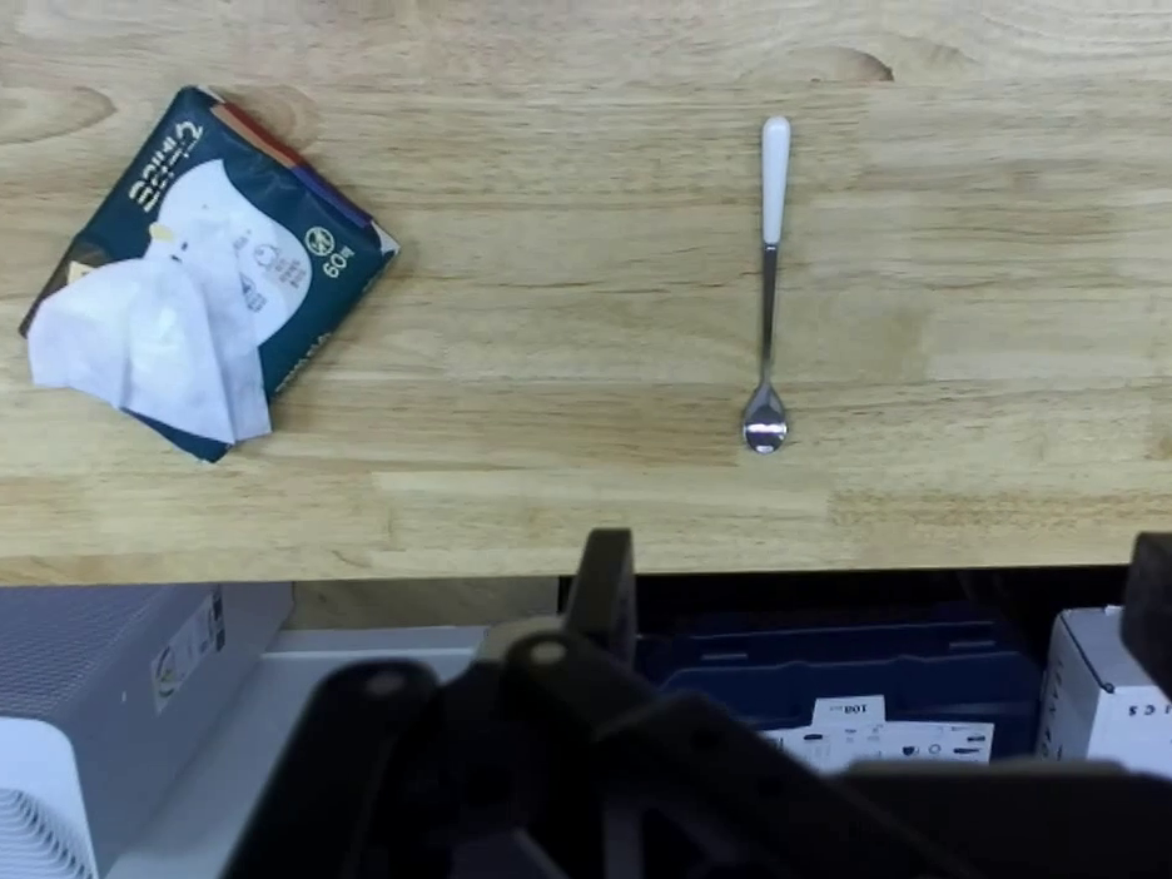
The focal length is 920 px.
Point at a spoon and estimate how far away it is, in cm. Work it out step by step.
Location: (761, 415)
Edges: (764, 452), (768, 119)
Apparent size = √((768 − 764)² + (452 − 119)²) = 333 px
Real size ≈ 17.2 cm
Depth = focal length × real size / apparent size = 920 × 17.2 / 333 = 47.5 cm
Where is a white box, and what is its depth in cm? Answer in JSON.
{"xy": [1112, 721], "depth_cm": 80.2}
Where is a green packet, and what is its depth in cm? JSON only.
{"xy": [316, 252], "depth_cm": 44.3}
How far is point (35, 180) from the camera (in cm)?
45.0
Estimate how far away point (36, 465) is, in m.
0.514
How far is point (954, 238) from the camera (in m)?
0.475
